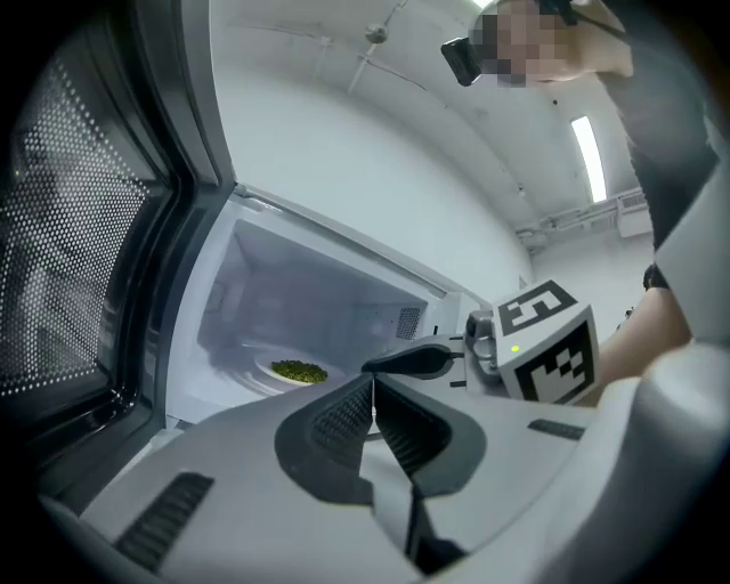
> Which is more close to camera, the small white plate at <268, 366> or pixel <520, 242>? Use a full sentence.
Checking the small white plate at <268, 366> against pixel <520, 242>, the one with less depth is the small white plate at <268, 366>.
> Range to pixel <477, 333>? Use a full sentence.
The camera sees pixel <477, 333> at a depth of 12.9 centimeters.
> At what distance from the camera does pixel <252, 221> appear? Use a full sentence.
From the look of it, pixel <252, 221> is 14.5 centimeters from the camera.
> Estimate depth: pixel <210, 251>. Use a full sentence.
Looking through the camera, pixel <210, 251> is about 12.1 centimeters away.
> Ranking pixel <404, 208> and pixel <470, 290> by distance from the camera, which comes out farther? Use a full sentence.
For pixel <404, 208> versus pixel <470, 290>, the deeper object is pixel <470, 290>.
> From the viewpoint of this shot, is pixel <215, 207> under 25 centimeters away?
Yep.
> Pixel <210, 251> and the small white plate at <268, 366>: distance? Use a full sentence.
The straight-line distance between pixel <210, 251> and the small white plate at <268, 366> is 17.7 centimeters.
